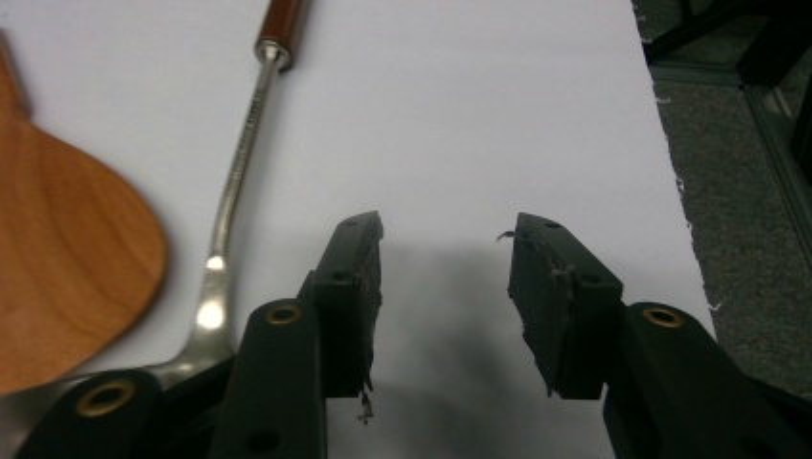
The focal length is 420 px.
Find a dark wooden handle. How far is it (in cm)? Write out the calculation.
Location: (282, 23)
Opposite edges: (265, 22), (299, 34)
Size in the image = sqrt((299 - 265)^2 + (34 - 22)^2) = 36 px
Physical size ≈ 1.6 cm
Distance from the camera = focal length * physical size / size in the image = 420 * 1.6 / 36 = 18.7 cm
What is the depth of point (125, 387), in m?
0.06
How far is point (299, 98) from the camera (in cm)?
18.2
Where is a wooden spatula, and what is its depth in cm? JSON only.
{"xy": [83, 245], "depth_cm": 13.7}
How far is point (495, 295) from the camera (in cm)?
13.8
